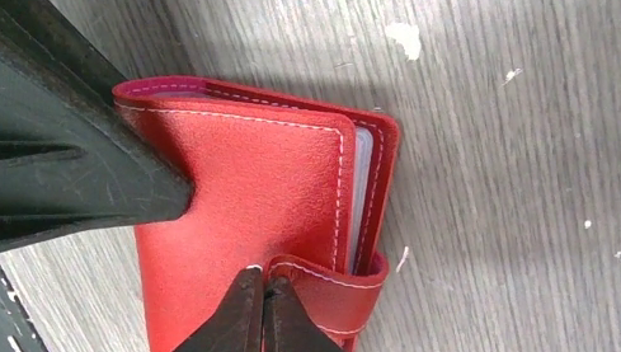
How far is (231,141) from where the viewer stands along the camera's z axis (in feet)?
0.46

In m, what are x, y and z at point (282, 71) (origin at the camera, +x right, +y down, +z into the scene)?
(-0.008, -0.029, 0.157)

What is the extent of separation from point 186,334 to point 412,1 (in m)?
0.12

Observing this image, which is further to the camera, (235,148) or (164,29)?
(164,29)

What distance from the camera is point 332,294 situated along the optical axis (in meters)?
0.15

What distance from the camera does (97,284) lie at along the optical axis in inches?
8.48

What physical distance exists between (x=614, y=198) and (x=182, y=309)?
0.418ft

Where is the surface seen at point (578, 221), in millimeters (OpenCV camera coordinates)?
(70, 12, 148)

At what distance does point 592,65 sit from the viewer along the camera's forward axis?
0.13 meters

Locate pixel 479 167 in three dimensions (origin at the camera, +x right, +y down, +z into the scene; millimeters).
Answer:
(45, -2, 150)

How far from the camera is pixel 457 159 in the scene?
0.15 metres

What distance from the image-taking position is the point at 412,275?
0.17 m

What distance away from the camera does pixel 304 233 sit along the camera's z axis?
0.477ft

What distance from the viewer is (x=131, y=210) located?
0.480ft

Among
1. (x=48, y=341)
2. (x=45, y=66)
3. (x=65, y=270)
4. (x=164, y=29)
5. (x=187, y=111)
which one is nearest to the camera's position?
(x=45, y=66)

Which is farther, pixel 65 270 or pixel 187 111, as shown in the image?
pixel 65 270

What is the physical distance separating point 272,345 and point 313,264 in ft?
0.18

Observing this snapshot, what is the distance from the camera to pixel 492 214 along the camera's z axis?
0.506ft

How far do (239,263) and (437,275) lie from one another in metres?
0.06

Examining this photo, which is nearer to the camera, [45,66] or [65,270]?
[45,66]

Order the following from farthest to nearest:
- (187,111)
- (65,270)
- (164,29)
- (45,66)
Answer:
(65,270)
(164,29)
(187,111)
(45,66)

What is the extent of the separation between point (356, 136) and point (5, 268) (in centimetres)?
18.1
